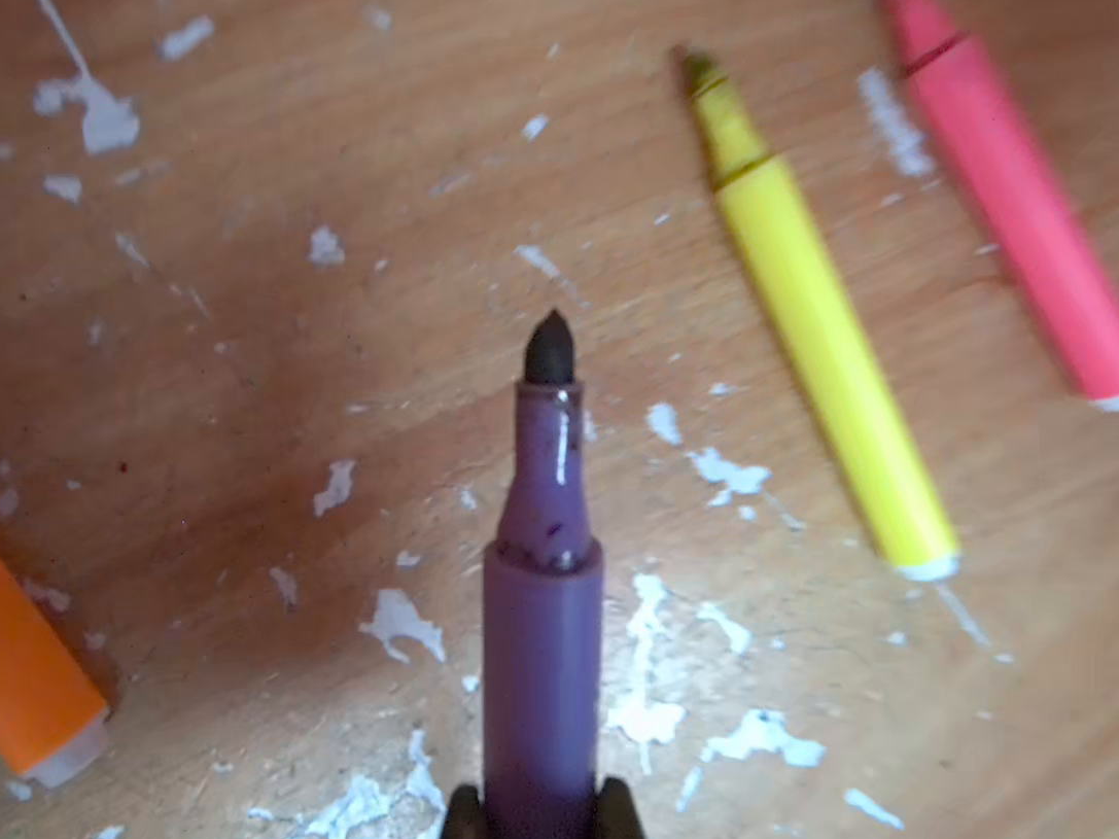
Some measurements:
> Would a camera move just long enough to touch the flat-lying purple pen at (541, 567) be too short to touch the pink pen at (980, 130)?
Yes
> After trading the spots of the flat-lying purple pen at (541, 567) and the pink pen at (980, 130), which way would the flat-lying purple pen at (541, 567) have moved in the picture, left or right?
Right
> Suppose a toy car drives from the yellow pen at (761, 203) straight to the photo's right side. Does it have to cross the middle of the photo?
No
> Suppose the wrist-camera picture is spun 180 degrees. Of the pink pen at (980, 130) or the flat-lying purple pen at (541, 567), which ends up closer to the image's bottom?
The pink pen
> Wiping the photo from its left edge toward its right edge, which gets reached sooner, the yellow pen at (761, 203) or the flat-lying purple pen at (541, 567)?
The flat-lying purple pen
